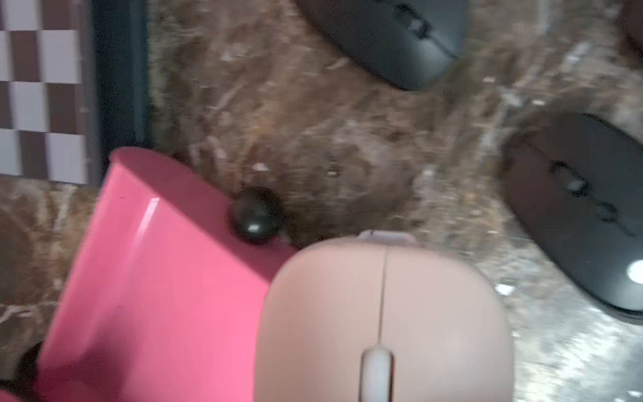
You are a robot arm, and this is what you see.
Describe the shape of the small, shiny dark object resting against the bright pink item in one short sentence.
It is round, like a ball.
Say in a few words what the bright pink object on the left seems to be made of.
Smooth, glossy plastic
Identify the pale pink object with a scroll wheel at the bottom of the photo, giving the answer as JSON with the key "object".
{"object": "computer mouse"}
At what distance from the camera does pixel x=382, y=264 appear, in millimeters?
70
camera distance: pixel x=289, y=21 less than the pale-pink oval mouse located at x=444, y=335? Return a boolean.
False
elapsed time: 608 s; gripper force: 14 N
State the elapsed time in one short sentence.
The elapsed time is 608 s.
